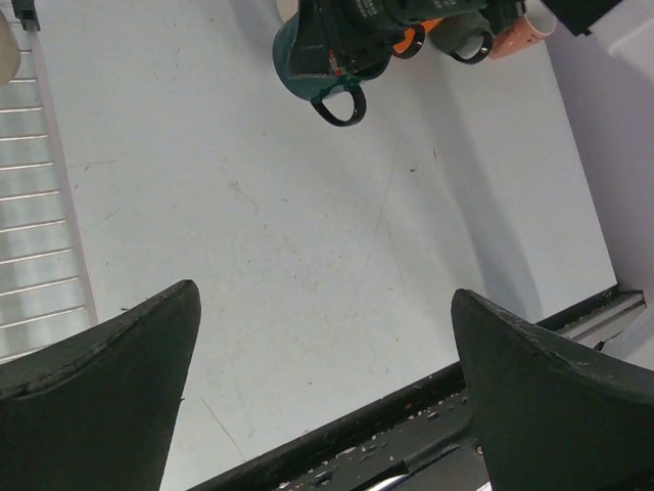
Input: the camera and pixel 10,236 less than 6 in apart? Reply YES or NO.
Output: NO.
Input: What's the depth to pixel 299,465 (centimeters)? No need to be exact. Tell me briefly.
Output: From the lens, pixel 299,465 is about 45 cm away.
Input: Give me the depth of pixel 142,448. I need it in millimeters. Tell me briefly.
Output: Pixel 142,448 sits 108 mm from the camera.
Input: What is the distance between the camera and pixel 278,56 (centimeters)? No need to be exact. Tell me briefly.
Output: Pixel 278,56 sits 42 cm from the camera.
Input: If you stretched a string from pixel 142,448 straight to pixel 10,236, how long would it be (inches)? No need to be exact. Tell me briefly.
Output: The distance from pixel 142,448 to pixel 10,236 is 14 in.
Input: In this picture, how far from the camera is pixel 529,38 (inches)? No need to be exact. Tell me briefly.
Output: Pixel 529,38 sits 24 in from the camera.
